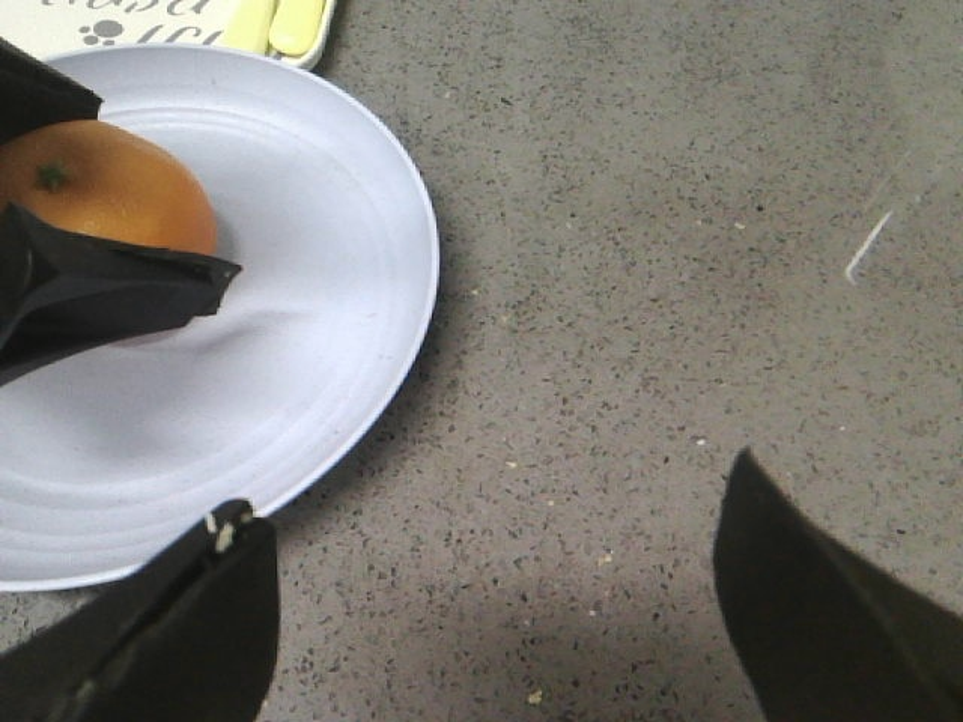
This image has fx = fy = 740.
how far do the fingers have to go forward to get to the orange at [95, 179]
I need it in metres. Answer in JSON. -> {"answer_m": 0.142}
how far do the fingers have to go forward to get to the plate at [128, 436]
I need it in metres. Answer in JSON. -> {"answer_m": 0.129}
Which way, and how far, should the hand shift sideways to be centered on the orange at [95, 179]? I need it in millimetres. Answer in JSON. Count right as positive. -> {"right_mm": -125}
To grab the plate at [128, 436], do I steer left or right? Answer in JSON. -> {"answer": "left"}
